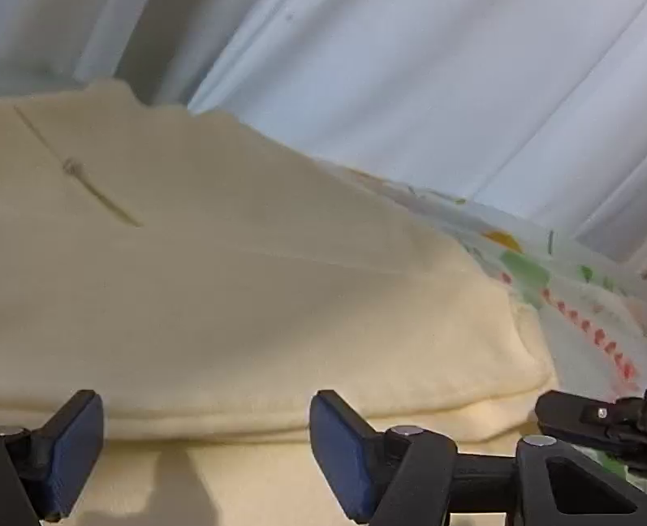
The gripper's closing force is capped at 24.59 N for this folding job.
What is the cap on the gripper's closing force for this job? The closing force is capped at 24.59 N.
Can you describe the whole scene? A pale cream garment with a buttoned slit lies folded in front of black gripper fingers with dark blue pads. Beside and behind it is a white fabric printed with green, red and orange shapes. White draped cloth fills the background.
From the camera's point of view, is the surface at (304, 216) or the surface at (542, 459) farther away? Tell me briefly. The surface at (304, 216).
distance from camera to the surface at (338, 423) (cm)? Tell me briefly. Depth: 12.4 cm.
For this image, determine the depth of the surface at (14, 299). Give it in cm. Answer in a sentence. It's about 22.0 cm away.
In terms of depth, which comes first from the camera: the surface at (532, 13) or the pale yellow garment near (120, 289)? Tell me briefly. the pale yellow garment near (120, 289)
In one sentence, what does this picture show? It shows a close view of folded cream clothing on a colourfully printed white fabric, with black and blue gripper fingers in front and white drapery behind.
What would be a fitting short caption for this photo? A robot gripper reaches toward a folded cream garment.
